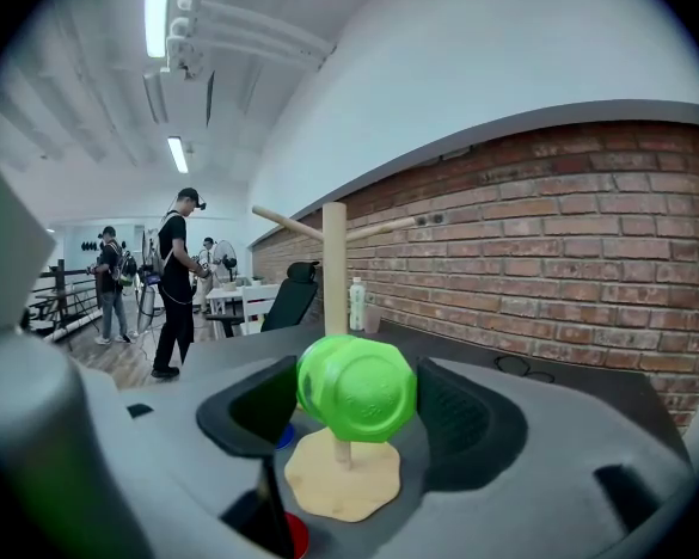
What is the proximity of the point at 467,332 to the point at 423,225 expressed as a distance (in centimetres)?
43.9

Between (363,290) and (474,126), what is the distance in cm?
68.9

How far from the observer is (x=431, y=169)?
0.602 metres

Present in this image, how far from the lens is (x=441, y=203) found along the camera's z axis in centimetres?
59.7

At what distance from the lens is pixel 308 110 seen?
1.149 metres

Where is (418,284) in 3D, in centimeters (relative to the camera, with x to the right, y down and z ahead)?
(28.4, 2.3, 71.0)

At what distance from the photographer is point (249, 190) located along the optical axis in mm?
3870

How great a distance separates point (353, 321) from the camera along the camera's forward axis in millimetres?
752

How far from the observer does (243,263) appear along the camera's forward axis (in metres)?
4.258

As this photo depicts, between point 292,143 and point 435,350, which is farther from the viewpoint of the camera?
point 292,143

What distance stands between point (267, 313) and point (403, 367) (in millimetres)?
1577

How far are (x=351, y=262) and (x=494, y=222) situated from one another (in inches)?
29.23

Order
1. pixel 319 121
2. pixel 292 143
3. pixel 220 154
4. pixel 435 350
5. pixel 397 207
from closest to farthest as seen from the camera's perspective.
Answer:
pixel 435 350 < pixel 397 207 < pixel 319 121 < pixel 292 143 < pixel 220 154

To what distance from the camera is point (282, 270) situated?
7.060 feet

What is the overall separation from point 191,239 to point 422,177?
5067mm

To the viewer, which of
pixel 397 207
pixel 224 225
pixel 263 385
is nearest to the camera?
pixel 263 385

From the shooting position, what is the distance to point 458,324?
0.582 metres

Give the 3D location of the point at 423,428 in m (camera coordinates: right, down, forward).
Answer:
(0.130, 0.267, 0.258)

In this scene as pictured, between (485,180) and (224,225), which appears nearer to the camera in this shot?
(485,180)

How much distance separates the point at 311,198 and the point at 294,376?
1.229m

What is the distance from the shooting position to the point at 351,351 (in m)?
0.079

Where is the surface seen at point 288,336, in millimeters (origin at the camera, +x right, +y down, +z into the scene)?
(-246, 230, 694)

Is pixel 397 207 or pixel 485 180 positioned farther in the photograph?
pixel 397 207
